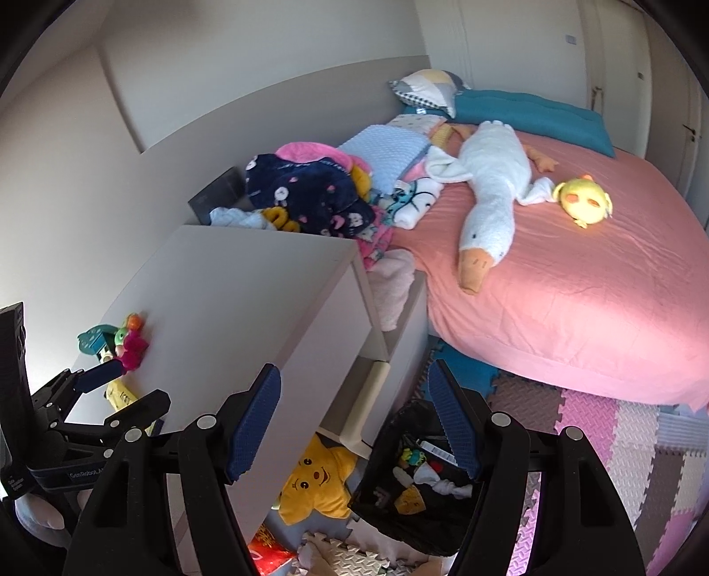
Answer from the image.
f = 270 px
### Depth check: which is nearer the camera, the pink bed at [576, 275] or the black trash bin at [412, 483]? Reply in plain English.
Going with the pink bed.

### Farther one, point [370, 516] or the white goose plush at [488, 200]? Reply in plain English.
It's the white goose plush at [488, 200].

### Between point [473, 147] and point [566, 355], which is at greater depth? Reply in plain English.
Looks like point [473, 147].

